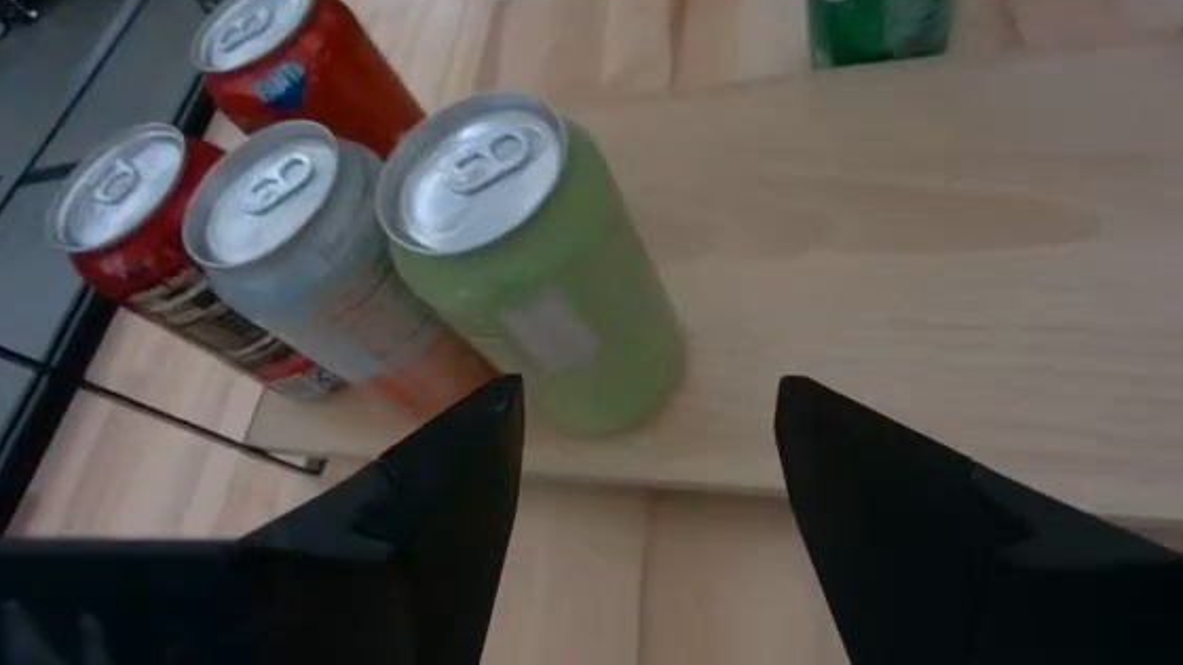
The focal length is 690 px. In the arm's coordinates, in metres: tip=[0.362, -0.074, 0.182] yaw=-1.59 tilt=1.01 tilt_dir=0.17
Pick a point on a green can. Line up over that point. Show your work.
Green can: at (520, 256)
Going straight down, the gripper lands at: (765, 619)
Offset right in the image ~ -0.035 m
Offset up in the image ~ 0.056 m
Image right, in the arm's axes = (cos(yaw), sin(yaw)) = (cos(-1.59), sin(-1.59)) = (-0.019, -1.000)
Image up, in the arm's axes = (-sin(yaw), cos(yaw)) = (1.000, -0.019)
Move = offset right * image right + offset up * image up = -0.035 * (-0.019, -1.000) + 0.056 * (1.000, -0.019) = (0.057, 0.034) m
Target = tip + move = (0.362, -0.074) + (0.057, 0.034) = (0.419, -0.040) m
Distance to move = sqrt(0.057**2 + 0.034**2) = 0.066 m
Lined up to begin with (within 0.02 m)? 0.066 >= 0.02, so no
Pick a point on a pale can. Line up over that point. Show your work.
Pale can: at (282, 233)
Going straight down, the gripper lands at: (765, 619)
Offset right in the image ~ -0.101 m
Offset up in the image ~ 0.072 m
Image right, in the arm's axes = (cos(yaw), sin(yaw)) = (cos(-1.59), sin(-1.59)) = (-0.019, -1.000)
Image up, in the arm's axes = (-sin(yaw), cos(yaw)) = (1.000, -0.019)
Move = offset right * image right + offset up * image up = -0.101 * (-0.019, -1.000) + 0.072 * (1.000, -0.019) = (0.074, 0.100) m
Target = tip + move = (0.362, -0.074) + (0.074, 0.100) = (0.436, 0.026) m
Distance to move = sqrt(0.074**2 + 0.100**2) = 0.124 m
Lined up to begin with (within 0.02 m)? 0.124 >= 0.02, so no
